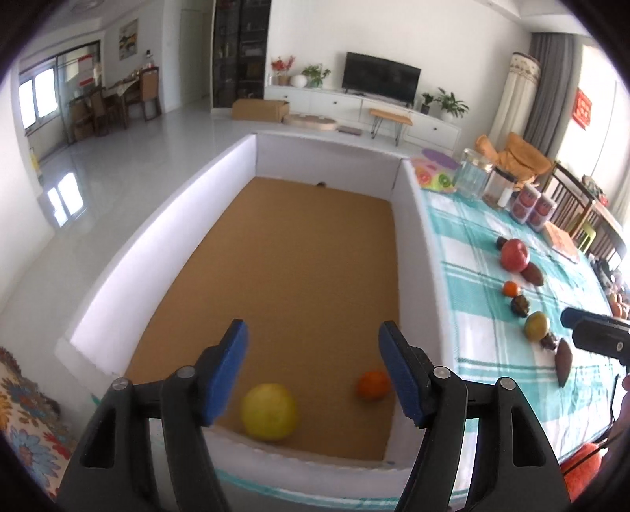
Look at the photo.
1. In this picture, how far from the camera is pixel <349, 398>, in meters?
Along the camera's viewing axis, pixel <349, 398> is 0.200 m out.
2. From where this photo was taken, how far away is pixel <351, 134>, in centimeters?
In camera coordinates, pixel <351, 134> has a depth of 229.3 cm.
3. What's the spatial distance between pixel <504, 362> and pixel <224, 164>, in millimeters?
Pixel <504, 362> and pixel <224, 164> sit about 497 mm from each other.
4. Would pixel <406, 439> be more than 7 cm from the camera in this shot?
Yes.
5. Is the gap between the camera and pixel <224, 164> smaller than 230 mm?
No.
